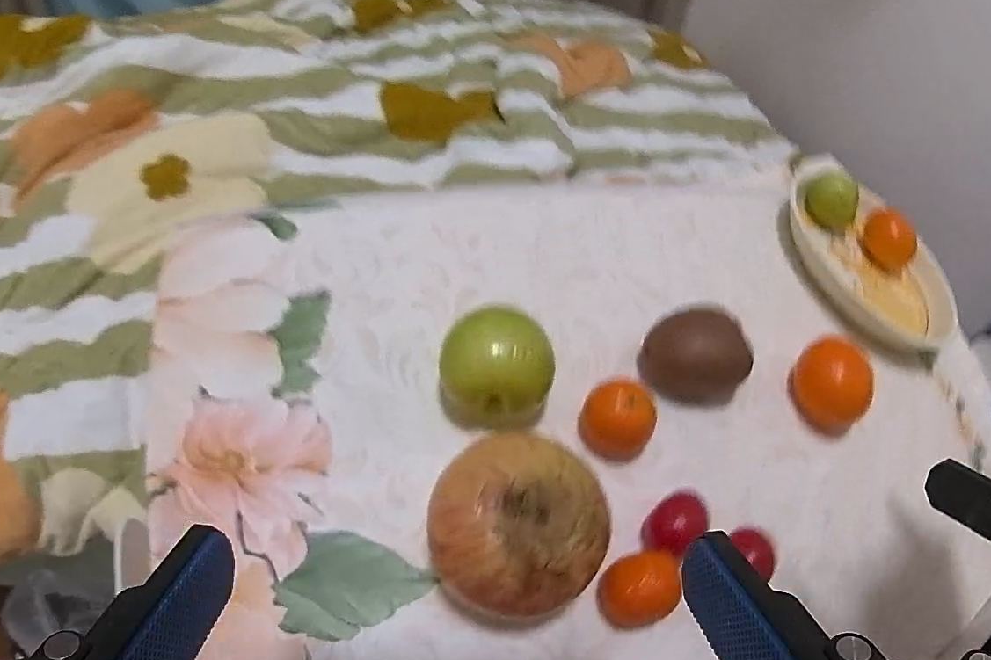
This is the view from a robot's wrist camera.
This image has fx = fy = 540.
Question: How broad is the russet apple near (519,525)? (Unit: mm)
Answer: 70 millimeters wide.

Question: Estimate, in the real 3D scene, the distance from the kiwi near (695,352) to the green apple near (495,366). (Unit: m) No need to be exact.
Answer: Somewhere around 0.11 meters.

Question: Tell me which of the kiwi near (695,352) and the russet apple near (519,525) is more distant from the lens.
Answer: My answer is the kiwi.

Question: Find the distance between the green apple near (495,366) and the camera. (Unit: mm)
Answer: Roughly 233 millimeters.

